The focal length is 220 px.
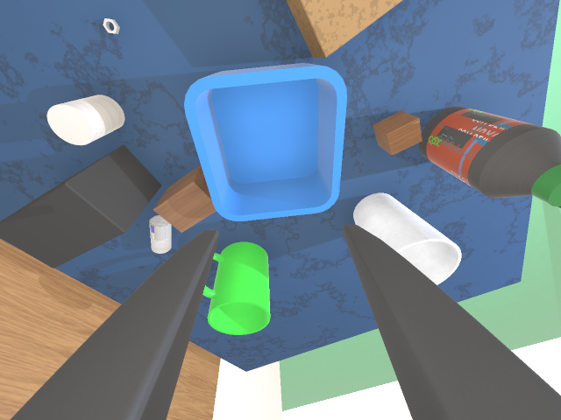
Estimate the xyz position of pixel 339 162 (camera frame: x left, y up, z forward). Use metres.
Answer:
(-0.054, 0.044, 0.204)

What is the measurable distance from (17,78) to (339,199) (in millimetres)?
366

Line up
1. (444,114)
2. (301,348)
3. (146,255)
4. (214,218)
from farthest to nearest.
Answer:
(301,348) > (146,255) > (214,218) > (444,114)

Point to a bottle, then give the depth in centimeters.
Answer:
(495, 153), 18.6 centimeters

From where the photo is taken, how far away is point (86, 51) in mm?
202

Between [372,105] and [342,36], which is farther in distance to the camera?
[372,105]

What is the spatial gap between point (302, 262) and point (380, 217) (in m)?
0.166

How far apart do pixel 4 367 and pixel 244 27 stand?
570mm

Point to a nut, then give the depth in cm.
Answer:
(109, 29), 19.2 cm

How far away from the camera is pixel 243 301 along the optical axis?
265 millimetres

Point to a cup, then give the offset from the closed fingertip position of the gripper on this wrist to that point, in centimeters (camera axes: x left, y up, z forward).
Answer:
(408, 233), offset (-13.2, -1.3, 11.0)

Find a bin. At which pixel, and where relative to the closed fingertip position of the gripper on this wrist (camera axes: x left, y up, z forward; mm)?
(269,139), offset (13, 92, 139)

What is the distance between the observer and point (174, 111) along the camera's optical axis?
23.6 centimetres

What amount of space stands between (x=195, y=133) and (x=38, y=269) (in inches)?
19.15

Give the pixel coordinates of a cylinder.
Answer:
(85, 119)

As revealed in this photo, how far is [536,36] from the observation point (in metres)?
0.220

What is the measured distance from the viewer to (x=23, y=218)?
190mm

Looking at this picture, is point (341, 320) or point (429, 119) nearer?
point (429, 119)

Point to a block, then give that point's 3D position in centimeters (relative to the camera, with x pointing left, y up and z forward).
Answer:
[186,201], at (10.2, 0.9, 24.1)

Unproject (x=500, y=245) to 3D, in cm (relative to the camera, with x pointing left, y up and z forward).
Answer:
(-39.3, -6.3, 39.6)

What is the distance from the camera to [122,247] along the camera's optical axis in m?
0.337

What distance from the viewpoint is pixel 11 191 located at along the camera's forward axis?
0.273 meters

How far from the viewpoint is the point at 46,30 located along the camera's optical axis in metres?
0.192
